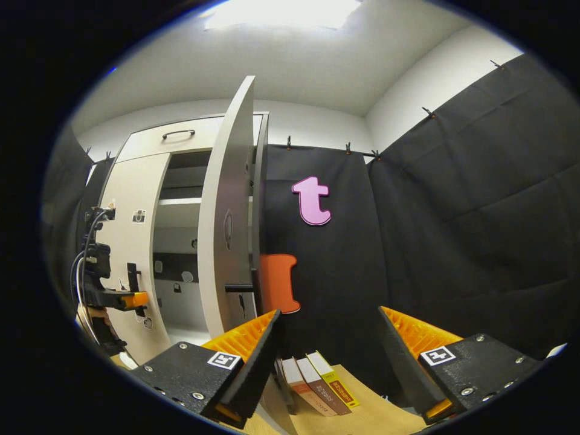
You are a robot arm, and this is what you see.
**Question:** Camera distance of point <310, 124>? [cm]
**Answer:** 199.0

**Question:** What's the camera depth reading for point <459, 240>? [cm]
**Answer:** 50.6

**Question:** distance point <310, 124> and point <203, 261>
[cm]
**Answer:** 223.7

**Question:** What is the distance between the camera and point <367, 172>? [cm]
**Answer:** 115.0

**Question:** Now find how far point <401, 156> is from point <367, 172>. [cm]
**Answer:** 28.7

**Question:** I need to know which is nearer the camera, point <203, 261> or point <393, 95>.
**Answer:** point <203, 261>

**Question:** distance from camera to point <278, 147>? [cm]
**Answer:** 114.7

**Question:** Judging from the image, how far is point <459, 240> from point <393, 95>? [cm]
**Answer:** 194.5

